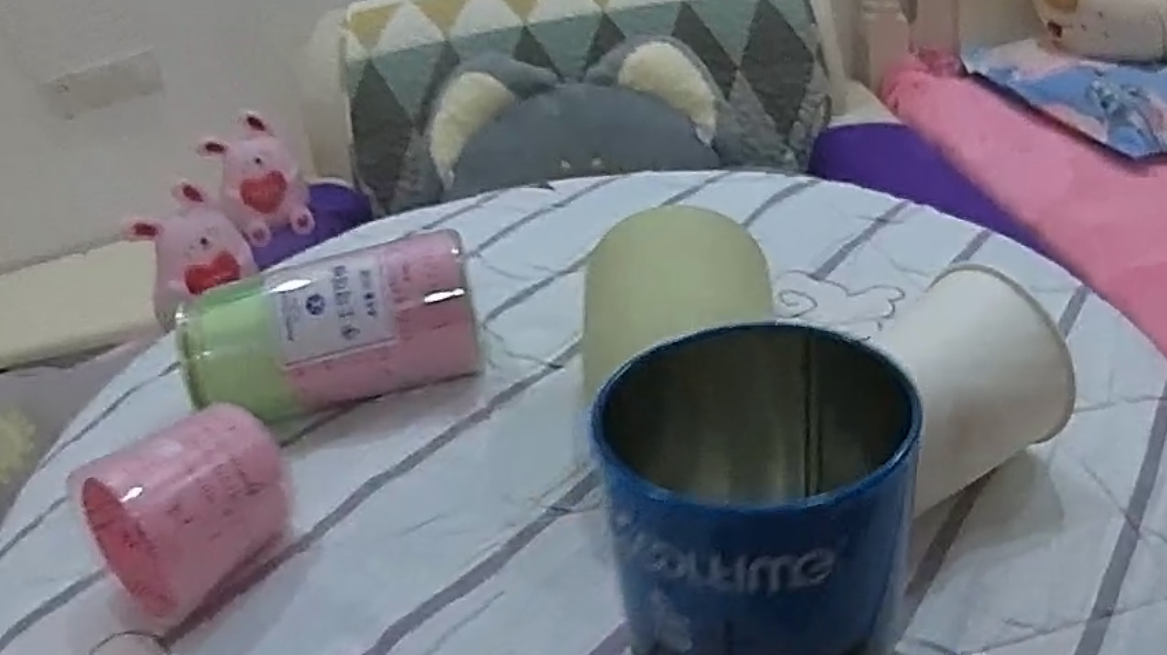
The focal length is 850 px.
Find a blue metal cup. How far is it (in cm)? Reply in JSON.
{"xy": [753, 576], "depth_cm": 14.6}
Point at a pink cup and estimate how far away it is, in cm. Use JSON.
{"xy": [180, 508], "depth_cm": 25.7}
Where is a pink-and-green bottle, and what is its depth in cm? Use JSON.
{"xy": [333, 330], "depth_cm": 34.6}
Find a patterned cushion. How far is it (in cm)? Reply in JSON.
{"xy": [587, 66], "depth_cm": 104.7}
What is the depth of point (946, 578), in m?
0.245
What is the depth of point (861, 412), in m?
0.178
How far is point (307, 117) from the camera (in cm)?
111.9
